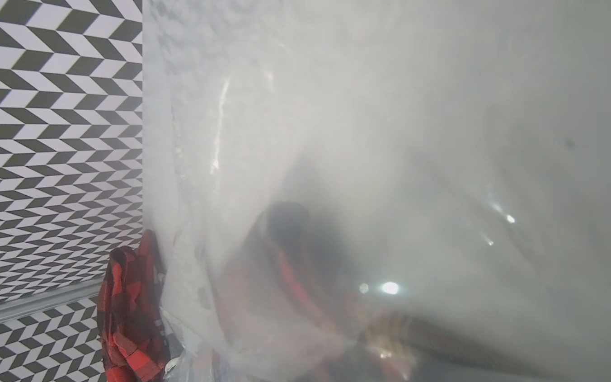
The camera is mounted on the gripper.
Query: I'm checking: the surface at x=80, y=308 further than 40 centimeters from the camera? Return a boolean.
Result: True
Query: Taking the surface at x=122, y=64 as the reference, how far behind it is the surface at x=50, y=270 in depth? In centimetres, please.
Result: 27.5 centimeters
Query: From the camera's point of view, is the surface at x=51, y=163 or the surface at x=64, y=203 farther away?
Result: The surface at x=64, y=203
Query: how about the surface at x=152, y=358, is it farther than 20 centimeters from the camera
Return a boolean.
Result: True
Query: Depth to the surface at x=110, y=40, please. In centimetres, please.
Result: 31.7 centimeters
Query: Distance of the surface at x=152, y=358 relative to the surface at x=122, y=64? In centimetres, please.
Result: 33.3 centimeters
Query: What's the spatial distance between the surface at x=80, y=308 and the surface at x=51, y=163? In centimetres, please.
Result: 42.5 centimeters
